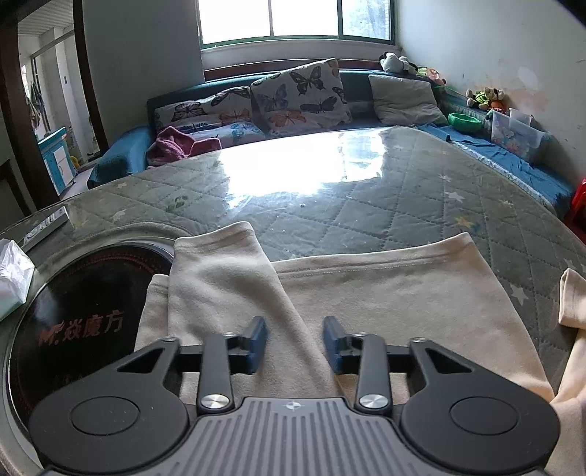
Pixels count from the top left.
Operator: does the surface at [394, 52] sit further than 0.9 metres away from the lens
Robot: yes
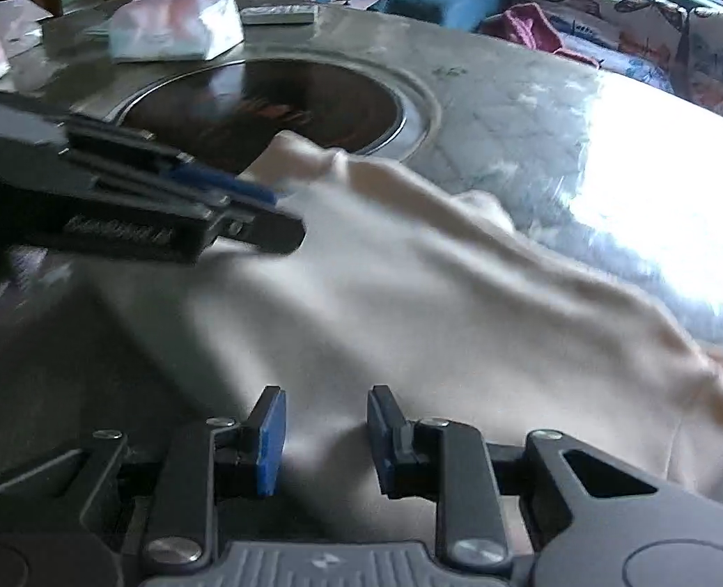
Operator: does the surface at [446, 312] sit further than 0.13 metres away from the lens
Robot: yes
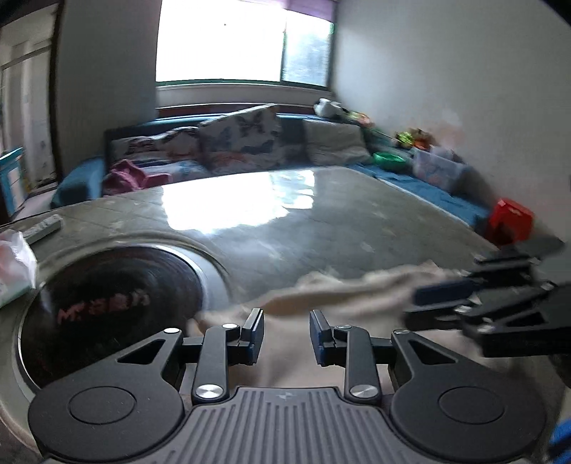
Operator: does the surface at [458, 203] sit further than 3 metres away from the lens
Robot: no
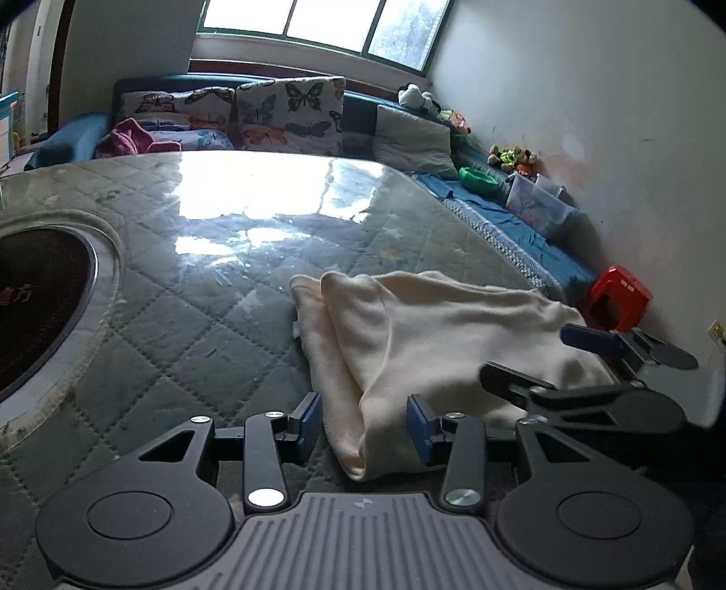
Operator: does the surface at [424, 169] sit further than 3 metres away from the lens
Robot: no
